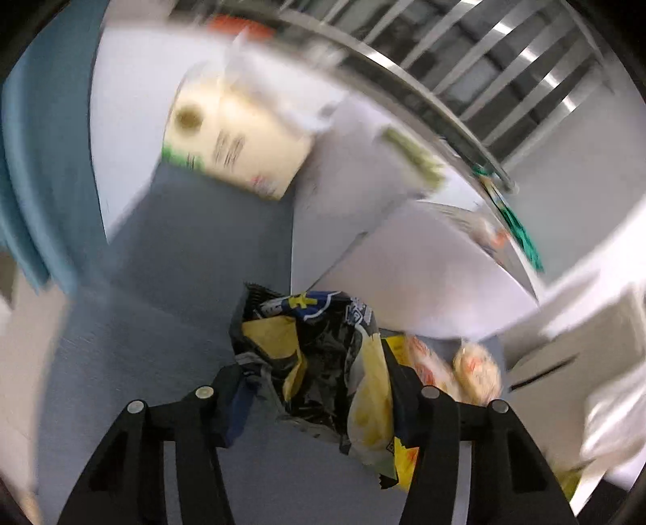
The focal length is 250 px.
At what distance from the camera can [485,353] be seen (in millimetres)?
227

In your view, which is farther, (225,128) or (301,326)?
(225,128)

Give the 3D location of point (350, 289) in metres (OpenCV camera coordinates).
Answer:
(0.021, 0.006, 0.160)

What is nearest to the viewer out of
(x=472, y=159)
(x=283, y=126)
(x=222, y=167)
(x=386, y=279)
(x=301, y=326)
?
(x=301, y=326)

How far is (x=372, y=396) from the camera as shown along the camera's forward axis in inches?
2.83

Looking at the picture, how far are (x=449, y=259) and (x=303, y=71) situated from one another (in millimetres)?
270

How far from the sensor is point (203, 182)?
192 millimetres

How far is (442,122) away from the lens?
25.20 inches

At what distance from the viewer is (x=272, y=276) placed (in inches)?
7.12

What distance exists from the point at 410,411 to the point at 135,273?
0.160 meters

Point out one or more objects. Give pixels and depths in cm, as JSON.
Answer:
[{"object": "cream bag", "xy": [238, 137], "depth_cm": 18.0}, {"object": "blue-grey cushion", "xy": [162, 343], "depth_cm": 11.5}]

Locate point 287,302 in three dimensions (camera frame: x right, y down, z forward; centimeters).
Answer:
(-1.2, 0.9, 9.9)

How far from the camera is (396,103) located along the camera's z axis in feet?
1.991

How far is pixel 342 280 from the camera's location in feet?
0.501

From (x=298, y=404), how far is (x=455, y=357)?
0.214 m

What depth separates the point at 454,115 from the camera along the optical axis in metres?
0.566

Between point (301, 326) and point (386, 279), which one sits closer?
point (301, 326)

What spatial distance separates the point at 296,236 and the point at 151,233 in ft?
0.385
